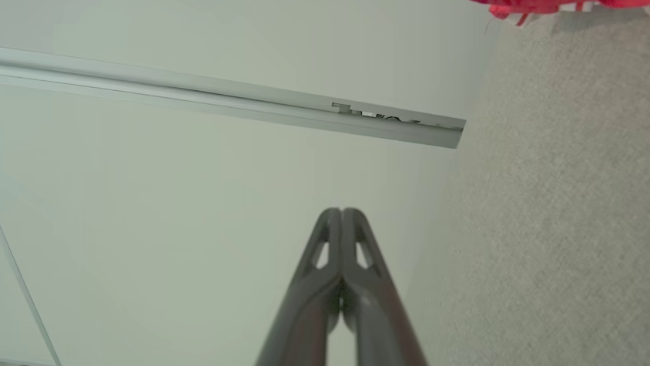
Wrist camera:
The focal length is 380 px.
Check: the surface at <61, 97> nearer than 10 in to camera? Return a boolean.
false
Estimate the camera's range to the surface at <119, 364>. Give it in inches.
It's 43.9 in away.
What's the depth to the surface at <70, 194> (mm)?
Maybe 813 mm.
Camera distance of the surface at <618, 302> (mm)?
I'd say 160 mm.
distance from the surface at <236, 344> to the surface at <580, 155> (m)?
They're about 1.062 m apart.
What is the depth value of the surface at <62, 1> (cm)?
That's 64.3 cm.
